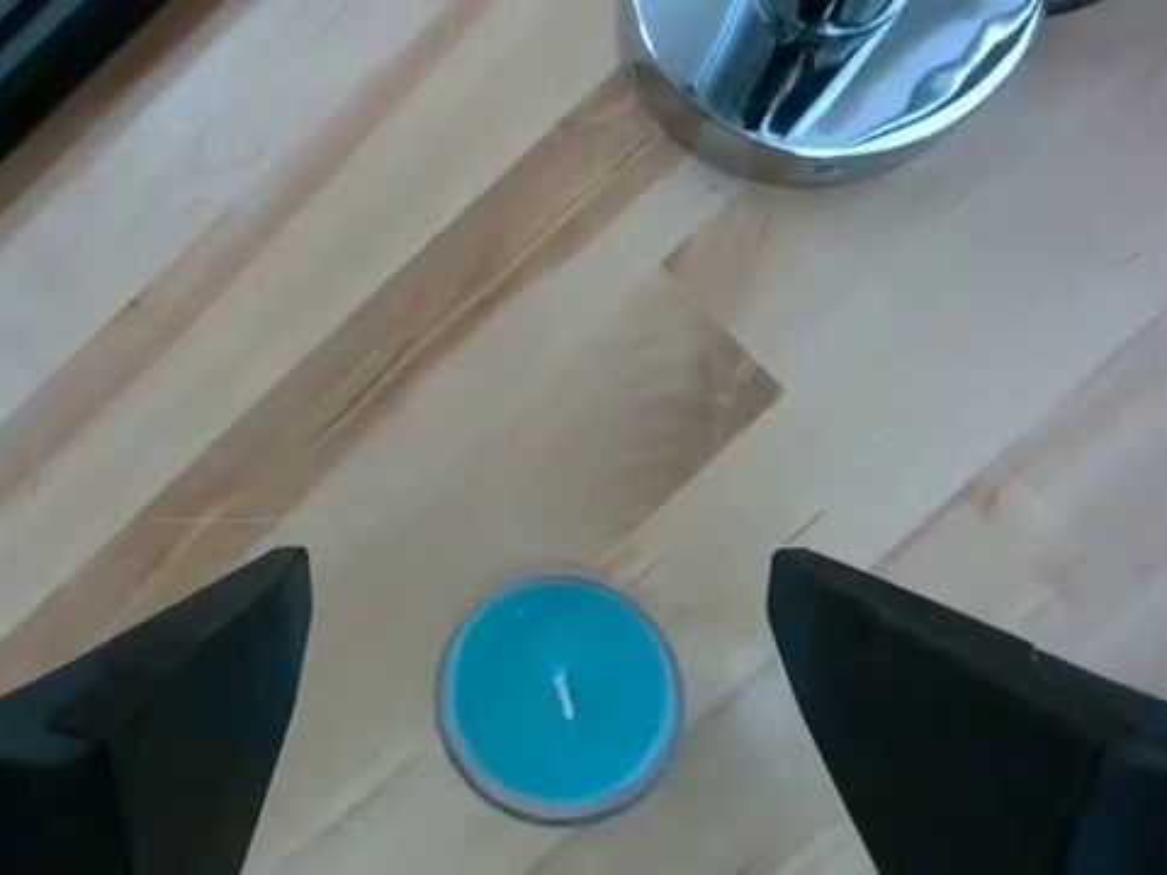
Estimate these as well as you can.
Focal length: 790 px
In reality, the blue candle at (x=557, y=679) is 2.0 inches wide.
